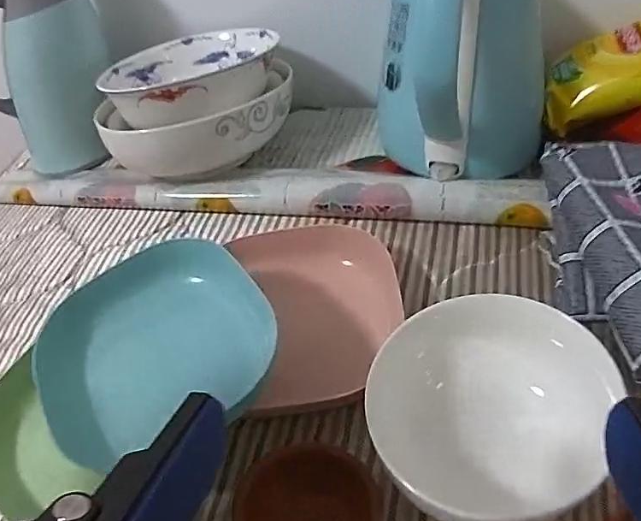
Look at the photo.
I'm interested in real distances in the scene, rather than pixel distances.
How long would a straight line from the spot at (333, 293) to the spot at (219, 7) be?
Answer: about 36 cm
How far back from the lens is the spot at (333, 293)?
Answer: about 36 cm
Need the farther of the spot at (315, 342) and the spot at (539, 171) from the camera.
Answer: the spot at (539, 171)
checking depth order, the spot at (221, 316) or the spot at (219, 7) nearer the camera?
Answer: the spot at (221, 316)
Is the spot at (111, 397) in excess of 20 cm from the lens?
Answer: yes
